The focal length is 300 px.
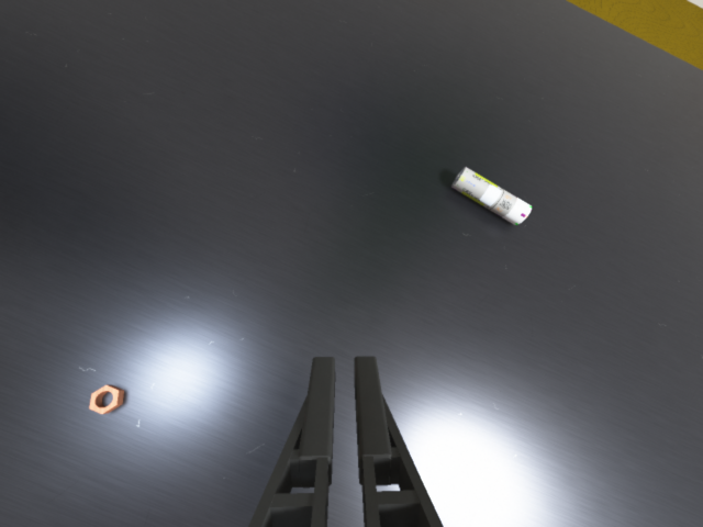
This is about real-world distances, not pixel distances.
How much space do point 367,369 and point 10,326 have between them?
219mm

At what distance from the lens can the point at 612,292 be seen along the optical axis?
10.95 inches

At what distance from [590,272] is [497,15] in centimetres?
39.0

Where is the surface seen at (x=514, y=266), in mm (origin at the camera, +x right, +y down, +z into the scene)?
(146, 2, 265)

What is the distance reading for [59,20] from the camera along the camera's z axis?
259 millimetres

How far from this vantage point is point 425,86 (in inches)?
13.05

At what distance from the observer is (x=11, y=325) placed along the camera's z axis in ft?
0.566

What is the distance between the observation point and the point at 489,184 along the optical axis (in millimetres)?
266

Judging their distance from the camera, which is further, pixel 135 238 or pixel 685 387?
pixel 685 387

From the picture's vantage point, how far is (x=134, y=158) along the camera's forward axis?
0.226 metres

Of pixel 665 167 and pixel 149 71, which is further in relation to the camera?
pixel 665 167

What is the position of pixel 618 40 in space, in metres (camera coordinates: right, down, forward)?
(0.431, -0.360, 0.476)

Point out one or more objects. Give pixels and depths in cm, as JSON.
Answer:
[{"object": "nut", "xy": [99, 395], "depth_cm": 16.5}, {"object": "battery", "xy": [491, 197], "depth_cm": 26.6}]

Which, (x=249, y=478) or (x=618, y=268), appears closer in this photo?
(x=249, y=478)

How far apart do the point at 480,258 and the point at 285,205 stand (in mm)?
174

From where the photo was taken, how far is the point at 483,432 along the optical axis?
207 millimetres

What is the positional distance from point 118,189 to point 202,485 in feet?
0.670

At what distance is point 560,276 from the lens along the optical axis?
10.72 inches
